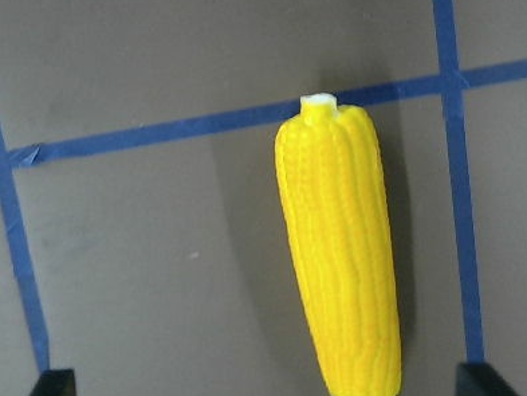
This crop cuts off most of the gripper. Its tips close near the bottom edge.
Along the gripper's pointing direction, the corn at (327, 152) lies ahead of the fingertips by 0.125 m.
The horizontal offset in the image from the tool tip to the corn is 0.037 m to the right.
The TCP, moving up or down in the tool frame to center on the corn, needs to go 0.046 m up.
